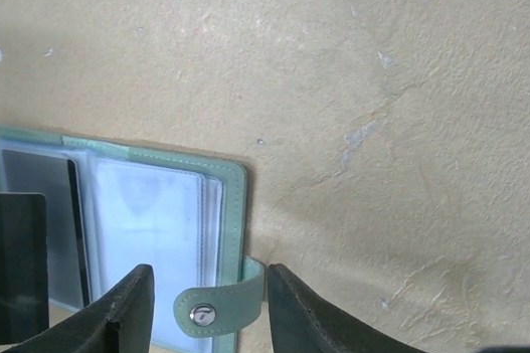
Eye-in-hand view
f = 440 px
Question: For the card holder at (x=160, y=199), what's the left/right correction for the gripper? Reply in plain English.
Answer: Compared with the fingertips, the card holder at (x=160, y=199) sits off to the side by 2.2 cm to the left.

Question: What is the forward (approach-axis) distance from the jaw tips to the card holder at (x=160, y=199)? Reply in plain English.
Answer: Ignoring sideways offset, the card holder at (x=160, y=199) is ahead of the fingertips along the approach axis by 4.9 cm.

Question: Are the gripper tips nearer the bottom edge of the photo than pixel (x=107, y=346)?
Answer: No.

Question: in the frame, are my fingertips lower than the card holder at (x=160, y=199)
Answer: Yes.

